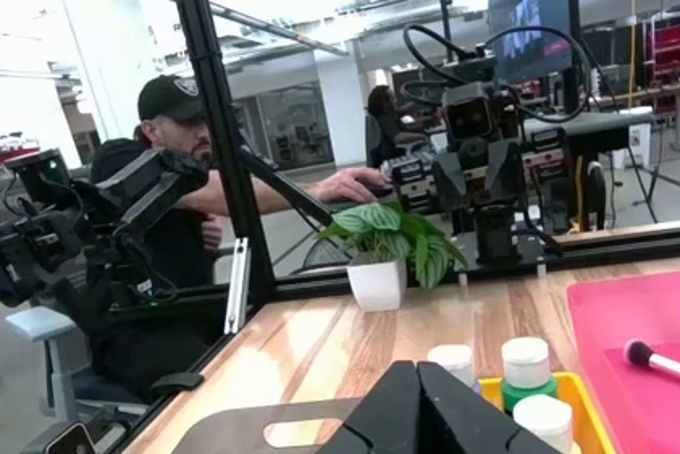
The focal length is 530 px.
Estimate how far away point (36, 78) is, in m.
4.54
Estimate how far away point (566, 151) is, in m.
0.54
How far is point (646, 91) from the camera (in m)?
4.46
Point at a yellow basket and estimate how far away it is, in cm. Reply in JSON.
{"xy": [569, 388], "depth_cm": 35.6}
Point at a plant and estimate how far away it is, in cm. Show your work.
Location: (390, 235)
Edges: (343, 212), (448, 266)
Apparent size = √((448 - 343)² + (266 - 212)²) = 118 px
Real size ≈ 15.0 cm
Distance = focal length × real size / apparent size = 530 × 15.0 / 118 = 67.4 cm
